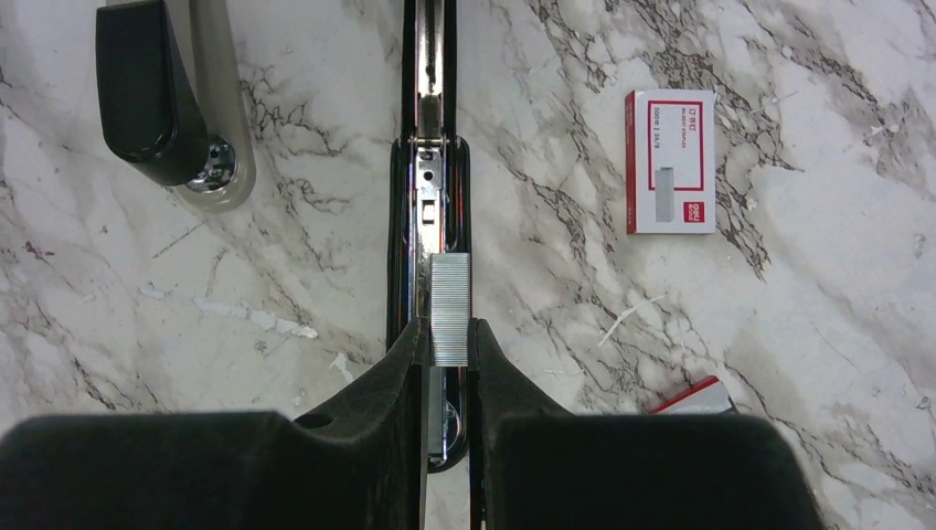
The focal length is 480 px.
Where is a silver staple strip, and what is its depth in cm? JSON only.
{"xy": [449, 298], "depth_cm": 15.7}
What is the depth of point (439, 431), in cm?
21.5
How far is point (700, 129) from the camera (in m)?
0.226
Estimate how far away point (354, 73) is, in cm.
23.2
